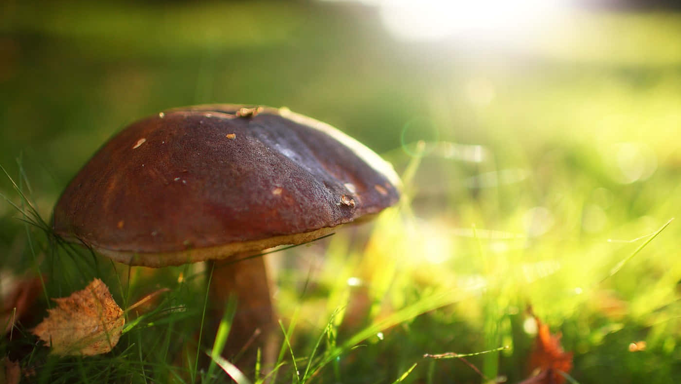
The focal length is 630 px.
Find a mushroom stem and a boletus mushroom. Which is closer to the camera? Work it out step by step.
Mushroom stem: at (247, 310), depth: about 22.5 cm
Boletus mushroom: at (223, 200), depth: about 16.7 cm
Comparison: 16.7 < 22.5
Closer to the camera: boletus mushroom
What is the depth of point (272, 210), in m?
0.169
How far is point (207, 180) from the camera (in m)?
0.170
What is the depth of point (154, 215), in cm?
16.6
